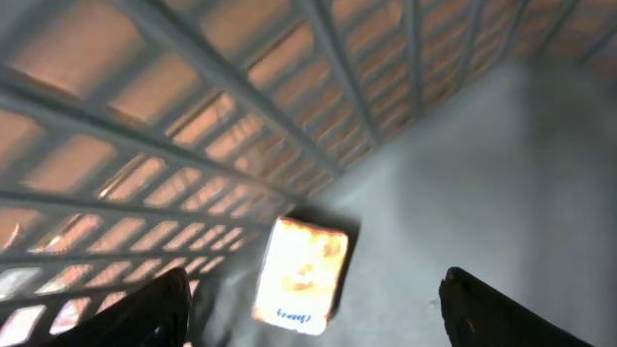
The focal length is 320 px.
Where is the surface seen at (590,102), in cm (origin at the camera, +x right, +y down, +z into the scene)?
(19.2, -4.8, 21.2)

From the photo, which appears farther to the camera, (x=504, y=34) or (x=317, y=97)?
(x=504, y=34)

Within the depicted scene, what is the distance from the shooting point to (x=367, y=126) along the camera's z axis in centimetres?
19.8

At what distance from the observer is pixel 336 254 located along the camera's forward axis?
0.225m

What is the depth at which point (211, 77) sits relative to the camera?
0.333 ft

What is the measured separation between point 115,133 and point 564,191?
10.21 inches

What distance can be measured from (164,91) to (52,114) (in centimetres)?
2.8

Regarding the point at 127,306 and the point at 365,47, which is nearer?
the point at 127,306

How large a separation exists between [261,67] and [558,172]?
21.7 centimetres

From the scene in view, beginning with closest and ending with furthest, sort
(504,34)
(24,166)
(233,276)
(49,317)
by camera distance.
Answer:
(24,166) → (49,317) → (504,34) → (233,276)

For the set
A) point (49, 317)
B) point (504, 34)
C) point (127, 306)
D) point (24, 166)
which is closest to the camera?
point (127, 306)

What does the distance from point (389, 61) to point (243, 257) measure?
0.619 feet

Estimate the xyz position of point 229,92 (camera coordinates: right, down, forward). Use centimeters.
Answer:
(-2.7, -2.8, 11.2)

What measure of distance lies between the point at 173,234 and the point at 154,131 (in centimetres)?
8.6

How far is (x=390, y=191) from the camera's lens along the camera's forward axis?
0.244 m

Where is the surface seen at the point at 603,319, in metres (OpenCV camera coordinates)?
(0.184, 0.091, 0.195)

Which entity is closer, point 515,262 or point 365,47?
point 365,47

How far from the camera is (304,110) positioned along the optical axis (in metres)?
0.147

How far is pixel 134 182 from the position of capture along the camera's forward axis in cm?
12.2

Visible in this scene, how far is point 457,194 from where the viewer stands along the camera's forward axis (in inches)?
9.06

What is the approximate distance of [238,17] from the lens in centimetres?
9.0

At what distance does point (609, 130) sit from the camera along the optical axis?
8.17 inches

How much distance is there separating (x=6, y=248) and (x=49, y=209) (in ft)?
0.074
